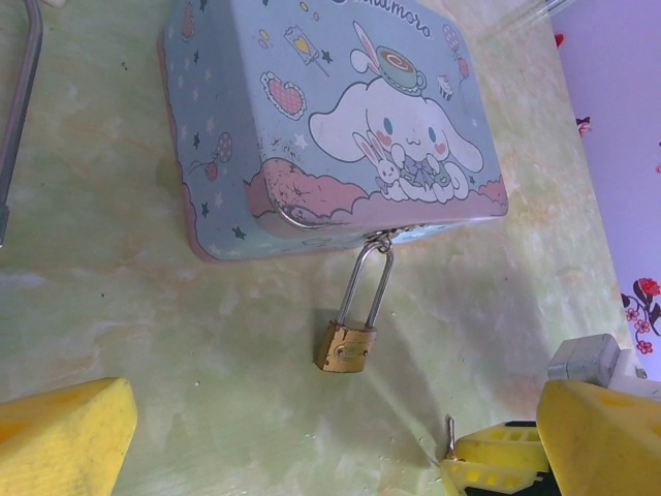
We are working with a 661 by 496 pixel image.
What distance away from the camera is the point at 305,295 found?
225 millimetres

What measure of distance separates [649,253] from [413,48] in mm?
627

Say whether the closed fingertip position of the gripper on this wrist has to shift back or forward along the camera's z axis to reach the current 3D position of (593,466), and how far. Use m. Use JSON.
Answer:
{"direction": "back", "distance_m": 0.019}

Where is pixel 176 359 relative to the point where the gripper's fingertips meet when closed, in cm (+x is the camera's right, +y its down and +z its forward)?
(-6.7, 1.8, 7.8)

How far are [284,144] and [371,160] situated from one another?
45 millimetres

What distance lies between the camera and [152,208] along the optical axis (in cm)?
18.2

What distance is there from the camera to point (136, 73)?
19.1 centimetres

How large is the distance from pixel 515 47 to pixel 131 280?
0.587m

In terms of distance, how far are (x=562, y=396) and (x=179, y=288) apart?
15.2 centimetres

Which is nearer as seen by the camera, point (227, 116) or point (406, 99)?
point (227, 116)

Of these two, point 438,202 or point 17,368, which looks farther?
point 438,202

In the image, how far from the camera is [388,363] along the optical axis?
0.836 feet

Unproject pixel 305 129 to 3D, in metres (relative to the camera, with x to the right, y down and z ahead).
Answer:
(-0.009, -0.044, 0.151)

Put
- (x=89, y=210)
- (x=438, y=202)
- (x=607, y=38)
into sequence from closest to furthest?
1. (x=89, y=210)
2. (x=438, y=202)
3. (x=607, y=38)

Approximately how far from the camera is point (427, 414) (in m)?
0.267

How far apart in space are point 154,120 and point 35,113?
4.7cm

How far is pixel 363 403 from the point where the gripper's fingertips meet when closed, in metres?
0.152

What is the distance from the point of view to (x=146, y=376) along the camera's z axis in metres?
0.164

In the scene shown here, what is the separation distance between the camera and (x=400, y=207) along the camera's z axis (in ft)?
0.578

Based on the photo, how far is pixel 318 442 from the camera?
0.209m

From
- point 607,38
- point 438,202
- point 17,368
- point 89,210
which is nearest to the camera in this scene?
point 17,368

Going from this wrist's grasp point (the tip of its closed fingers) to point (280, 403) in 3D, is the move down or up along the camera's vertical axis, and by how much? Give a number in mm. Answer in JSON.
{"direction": "down", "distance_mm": 47}

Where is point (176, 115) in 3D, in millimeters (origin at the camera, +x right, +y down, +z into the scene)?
(-73, -62, 190)

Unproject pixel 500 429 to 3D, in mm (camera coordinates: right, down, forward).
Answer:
(110, 118, 262)

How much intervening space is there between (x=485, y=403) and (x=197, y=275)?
0.245 metres

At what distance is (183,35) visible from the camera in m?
0.176
